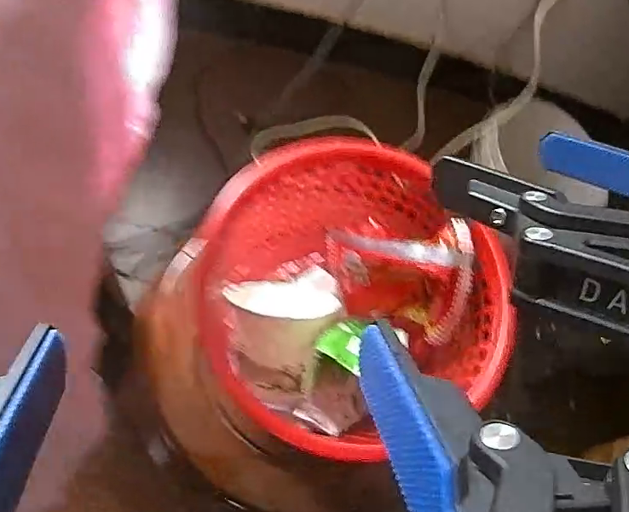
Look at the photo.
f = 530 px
Question: Tell me the distance from the camera to the spot at pixel x=572, y=81. (in m) A rough figure will do.
Answer: 1.02 meters

Question: Give me the direct distance from the spot at pixel x=277, y=357 to the spot at pixel x=389, y=8. (in m) A rough figure will do.
Answer: 0.82 meters

Question: For the spot at pixel x=389, y=8 and the spot at pixel x=277, y=357, whose distance to the camera is larger?
Answer: the spot at pixel x=389, y=8

